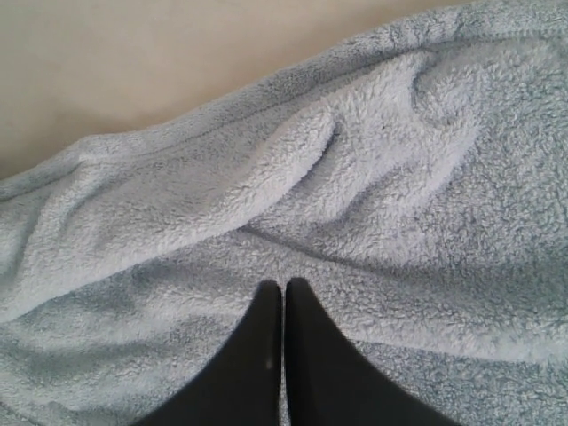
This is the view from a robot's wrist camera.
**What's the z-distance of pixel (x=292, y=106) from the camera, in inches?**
9.6 in.

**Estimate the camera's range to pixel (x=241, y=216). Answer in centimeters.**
Pixel (x=241, y=216) sits about 24.4 cm away.

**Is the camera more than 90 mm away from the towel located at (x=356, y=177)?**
Yep

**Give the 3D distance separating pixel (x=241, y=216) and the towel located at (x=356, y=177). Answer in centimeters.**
Around 6.7 cm, point to point.

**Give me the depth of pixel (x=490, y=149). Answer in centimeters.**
Around 20.5 cm.

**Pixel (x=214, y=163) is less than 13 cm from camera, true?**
Nope

